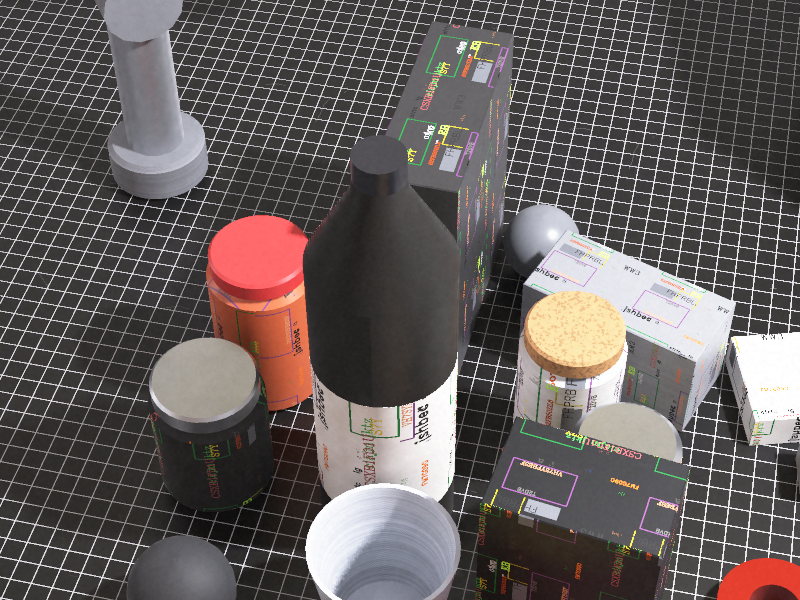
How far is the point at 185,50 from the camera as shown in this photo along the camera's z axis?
1.367 metres

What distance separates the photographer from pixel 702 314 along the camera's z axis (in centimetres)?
105.4

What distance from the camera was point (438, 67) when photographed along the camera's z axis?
1.041 m

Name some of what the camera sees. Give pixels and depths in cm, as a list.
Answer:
- jar (569, 359): 95.8 cm

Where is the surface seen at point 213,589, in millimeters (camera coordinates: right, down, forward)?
(-111, 173, 940)

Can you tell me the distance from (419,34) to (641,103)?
20.7 centimetres

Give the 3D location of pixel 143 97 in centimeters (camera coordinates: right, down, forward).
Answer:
(-19.2, -15.2, 118.1)

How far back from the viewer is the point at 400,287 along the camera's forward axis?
2.761 ft

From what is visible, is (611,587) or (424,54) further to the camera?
(424,54)

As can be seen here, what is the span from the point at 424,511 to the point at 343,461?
0.058m

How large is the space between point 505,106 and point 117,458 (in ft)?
1.180

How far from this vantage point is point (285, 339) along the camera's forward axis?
3.416 feet

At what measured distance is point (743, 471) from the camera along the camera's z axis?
3.482 feet

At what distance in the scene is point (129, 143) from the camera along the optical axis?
4.034ft

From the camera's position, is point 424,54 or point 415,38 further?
point 415,38

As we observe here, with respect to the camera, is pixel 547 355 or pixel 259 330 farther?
pixel 259 330

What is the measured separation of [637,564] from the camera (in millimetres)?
829

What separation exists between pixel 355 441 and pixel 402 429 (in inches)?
1.24
